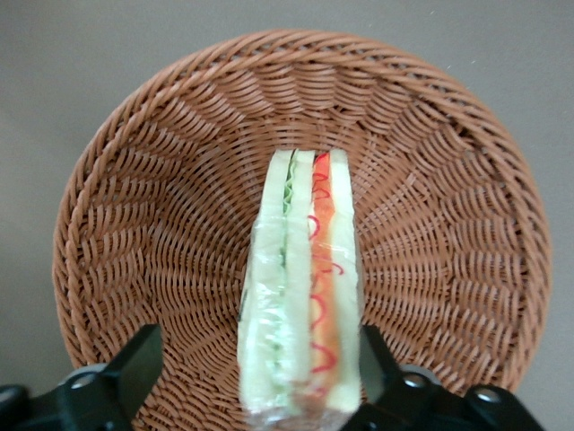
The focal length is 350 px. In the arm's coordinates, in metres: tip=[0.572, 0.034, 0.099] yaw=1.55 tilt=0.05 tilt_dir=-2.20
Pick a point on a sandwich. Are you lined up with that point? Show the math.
Sandwich: at (300, 288)
Going straight down, the gripper lands at: (263, 331)
Error right in the picture ≈ 0.018 m
Error up in the picture ≈ 0.021 m
Picture right, in the arm's axes = (cos(yaw), sin(yaw)) = (cos(1.55), sin(1.55)) = (0.021, 1.000)
Picture up, in the arm's axes = (-sin(yaw), cos(yaw)) = (-1.000, 0.021)
Move = error right × picture right + error up × picture up = 0.018 × (0.021, 1.000) + 0.021 × (-1.000, 0.021) = (-0.021, 0.018) m
Target = tip + move = (0.572, 0.034) + (-0.021, 0.018) = (0.551, 0.052) m
Distance to move = √((-0.021)² + 0.018²) = 0.028 m
Lined up (within 0.02 m)? 0.028 ≥ 0.02, so no
